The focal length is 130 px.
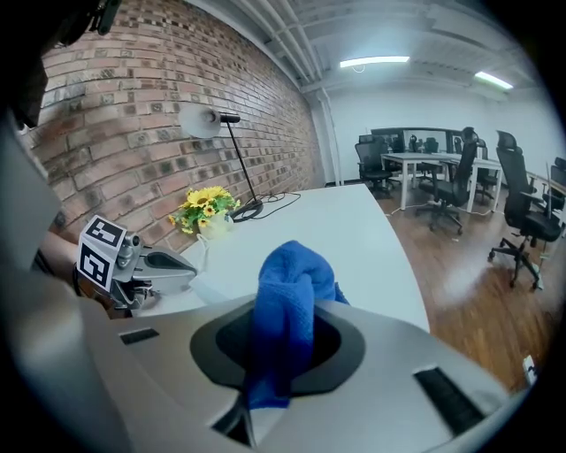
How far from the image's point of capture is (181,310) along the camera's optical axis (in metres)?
0.184

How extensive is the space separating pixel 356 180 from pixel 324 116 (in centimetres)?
183.0

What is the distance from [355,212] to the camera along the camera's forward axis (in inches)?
13.52

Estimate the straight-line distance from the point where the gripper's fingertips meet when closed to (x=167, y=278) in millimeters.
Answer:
180

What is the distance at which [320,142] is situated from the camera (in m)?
3.036

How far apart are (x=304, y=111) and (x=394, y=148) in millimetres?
2388

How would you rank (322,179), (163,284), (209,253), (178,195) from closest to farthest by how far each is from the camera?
(163,284) → (209,253) → (178,195) → (322,179)

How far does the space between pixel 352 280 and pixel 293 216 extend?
28.8cm

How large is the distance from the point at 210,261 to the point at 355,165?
3729 mm

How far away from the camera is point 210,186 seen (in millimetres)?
518

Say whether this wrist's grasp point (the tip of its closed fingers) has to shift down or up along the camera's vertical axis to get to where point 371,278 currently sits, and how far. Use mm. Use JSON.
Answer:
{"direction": "down", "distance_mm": 22}

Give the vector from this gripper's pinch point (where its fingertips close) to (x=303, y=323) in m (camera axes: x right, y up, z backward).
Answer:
(0.020, -0.004, 0.040)

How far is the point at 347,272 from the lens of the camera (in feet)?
0.611

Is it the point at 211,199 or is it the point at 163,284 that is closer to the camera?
the point at 163,284

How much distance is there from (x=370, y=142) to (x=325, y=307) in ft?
10.010

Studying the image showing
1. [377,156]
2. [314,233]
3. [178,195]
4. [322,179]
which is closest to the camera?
[314,233]

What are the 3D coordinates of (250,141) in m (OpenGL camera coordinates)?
(-0.196, 0.538, -0.759)

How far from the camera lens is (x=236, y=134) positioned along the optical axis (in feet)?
2.121

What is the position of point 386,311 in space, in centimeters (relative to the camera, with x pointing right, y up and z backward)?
(12.1, -10.0, -11.5)

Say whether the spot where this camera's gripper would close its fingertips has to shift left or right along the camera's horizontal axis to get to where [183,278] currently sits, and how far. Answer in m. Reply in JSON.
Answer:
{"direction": "left", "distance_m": 0.154}

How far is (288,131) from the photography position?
1.337 metres

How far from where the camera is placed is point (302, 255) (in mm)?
95

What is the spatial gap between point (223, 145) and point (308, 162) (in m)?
1.712

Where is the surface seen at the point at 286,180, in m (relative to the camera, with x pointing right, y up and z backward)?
(0.052, 0.428, -1.224)

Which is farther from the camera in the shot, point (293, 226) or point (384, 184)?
point (384, 184)

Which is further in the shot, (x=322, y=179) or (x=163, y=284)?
(x=322, y=179)

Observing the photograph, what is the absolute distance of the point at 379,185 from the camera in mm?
2344
